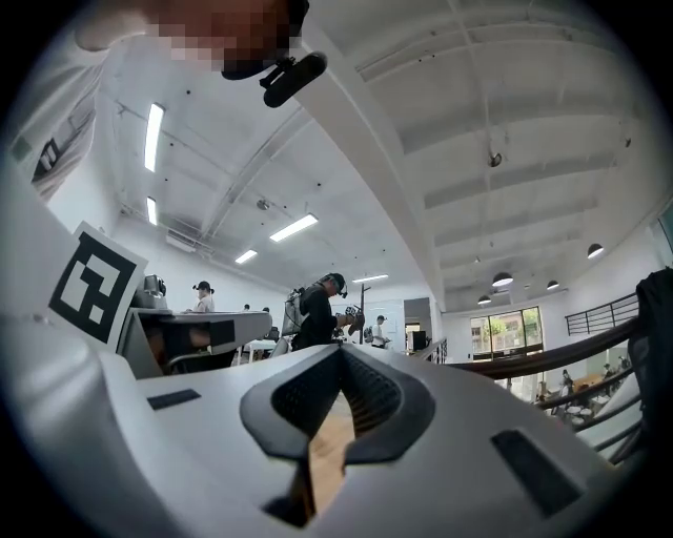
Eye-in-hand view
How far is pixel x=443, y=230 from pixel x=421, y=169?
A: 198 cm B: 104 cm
A
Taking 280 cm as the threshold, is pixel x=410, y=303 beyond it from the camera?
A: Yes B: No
A
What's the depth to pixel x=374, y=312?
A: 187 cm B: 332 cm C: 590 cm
C
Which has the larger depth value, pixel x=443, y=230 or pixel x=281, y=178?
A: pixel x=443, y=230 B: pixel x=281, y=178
A
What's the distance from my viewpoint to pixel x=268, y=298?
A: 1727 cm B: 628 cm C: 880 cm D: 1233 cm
B
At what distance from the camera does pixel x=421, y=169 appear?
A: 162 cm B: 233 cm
B
